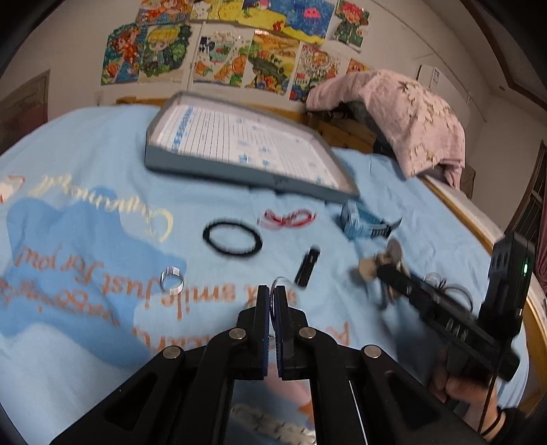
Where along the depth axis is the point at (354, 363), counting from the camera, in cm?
6.1 cm
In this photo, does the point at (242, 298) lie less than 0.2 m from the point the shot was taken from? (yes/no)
yes
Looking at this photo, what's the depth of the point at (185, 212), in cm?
21.2 cm
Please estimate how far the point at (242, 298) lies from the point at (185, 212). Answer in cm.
11.6 cm
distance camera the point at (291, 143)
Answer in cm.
42.2 cm
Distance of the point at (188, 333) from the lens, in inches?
5.2 in
